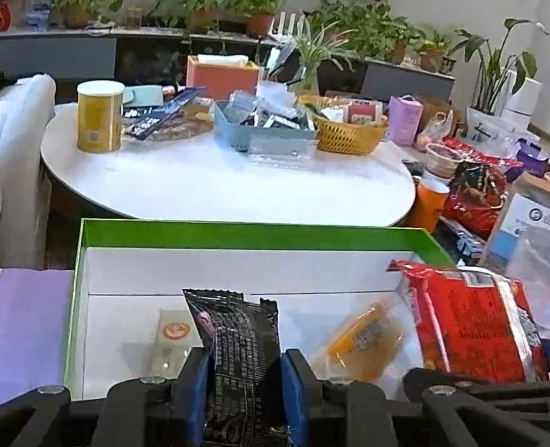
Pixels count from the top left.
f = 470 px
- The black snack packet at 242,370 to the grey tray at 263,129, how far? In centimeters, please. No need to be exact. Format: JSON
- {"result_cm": 74}
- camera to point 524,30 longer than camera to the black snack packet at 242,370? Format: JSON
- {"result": true}
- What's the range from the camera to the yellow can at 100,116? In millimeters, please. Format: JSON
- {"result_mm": 752}
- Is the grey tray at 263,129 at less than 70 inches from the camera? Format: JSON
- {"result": true}
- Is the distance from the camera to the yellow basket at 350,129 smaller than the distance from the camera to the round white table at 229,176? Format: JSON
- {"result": false}
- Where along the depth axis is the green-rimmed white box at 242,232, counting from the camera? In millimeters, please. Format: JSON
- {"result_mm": 337}
